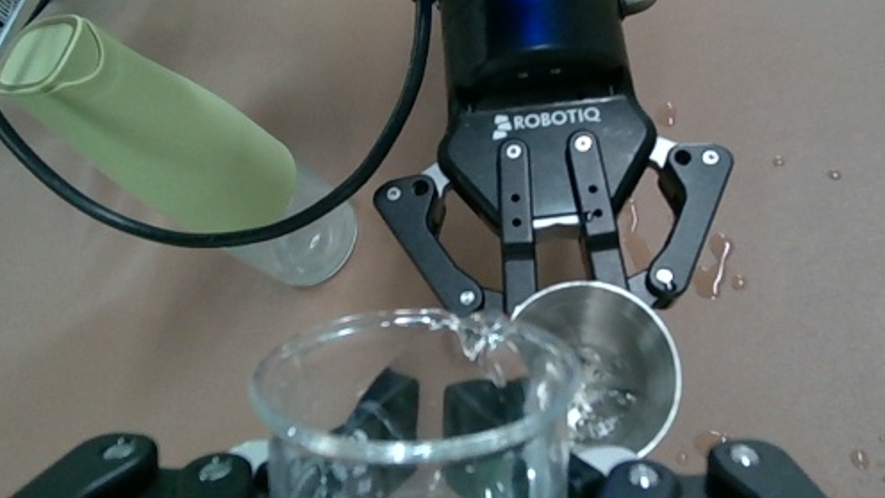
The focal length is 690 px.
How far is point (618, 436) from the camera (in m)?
0.191
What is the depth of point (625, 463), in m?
0.106
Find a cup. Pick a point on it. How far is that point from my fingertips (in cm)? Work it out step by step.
Where the fingertips would meet: at (447, 409), depth ~ 16.4 cm
Cup: at (414, 422), depth ~ 13.0 cm
Forward = object depth - fingertip depth = 13.0 - 16.4 = -3.4 cm
Right of the fingertips ~ -0.4 cm
Down from the fingertips ~ -1.0 cm
Total distance = sqrt(forward**2 + right**2 + down**2) = sqrt((-3.4)**2 + (-0.4)**2 + (-1.0)**2) = 3.6 cm
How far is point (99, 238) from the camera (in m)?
0.541
